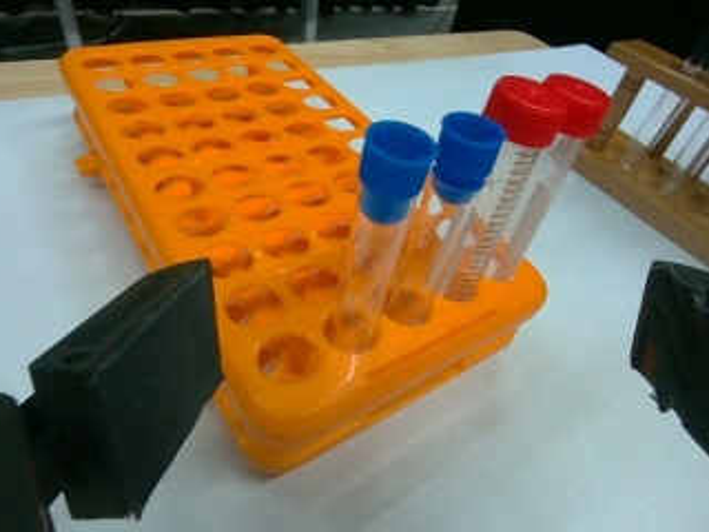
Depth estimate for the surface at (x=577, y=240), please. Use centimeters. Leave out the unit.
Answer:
28.5
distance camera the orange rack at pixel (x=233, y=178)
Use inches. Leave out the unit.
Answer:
8.1
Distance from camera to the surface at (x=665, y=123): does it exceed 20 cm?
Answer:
yep
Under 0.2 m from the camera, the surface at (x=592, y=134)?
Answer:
yep
